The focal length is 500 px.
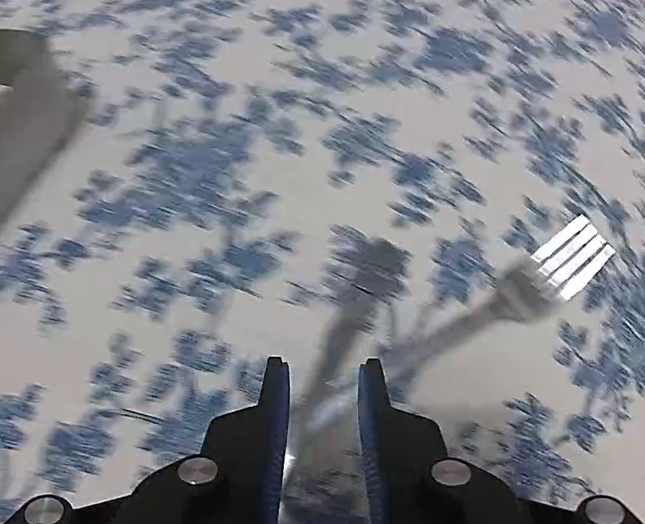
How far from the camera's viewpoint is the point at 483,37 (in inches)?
12.89

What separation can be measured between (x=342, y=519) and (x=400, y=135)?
0.19m

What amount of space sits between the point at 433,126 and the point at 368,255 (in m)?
0.10

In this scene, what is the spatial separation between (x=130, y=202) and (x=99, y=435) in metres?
0.11

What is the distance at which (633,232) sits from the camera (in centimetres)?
22.9

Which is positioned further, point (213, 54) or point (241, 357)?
point (213, 54)

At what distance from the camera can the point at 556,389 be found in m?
0.18

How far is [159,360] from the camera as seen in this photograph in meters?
0.18

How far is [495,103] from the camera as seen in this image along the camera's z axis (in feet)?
0.92

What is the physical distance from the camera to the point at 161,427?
16.7cm

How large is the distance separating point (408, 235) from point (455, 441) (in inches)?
3.63

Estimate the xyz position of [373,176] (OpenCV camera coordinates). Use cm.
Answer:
(2.5, -4.1, 24.0)

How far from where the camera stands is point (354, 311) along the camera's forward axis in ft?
0.65

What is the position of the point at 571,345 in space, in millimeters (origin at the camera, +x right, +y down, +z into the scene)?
(105, 36, 192)

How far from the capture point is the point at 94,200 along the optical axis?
0.22 meters

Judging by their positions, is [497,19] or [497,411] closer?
[497,411]

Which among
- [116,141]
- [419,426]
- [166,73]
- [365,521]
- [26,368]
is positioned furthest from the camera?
[166,73]

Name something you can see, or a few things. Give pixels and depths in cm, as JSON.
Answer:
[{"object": "metal fork", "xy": [576, 249], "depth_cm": 22.0}]
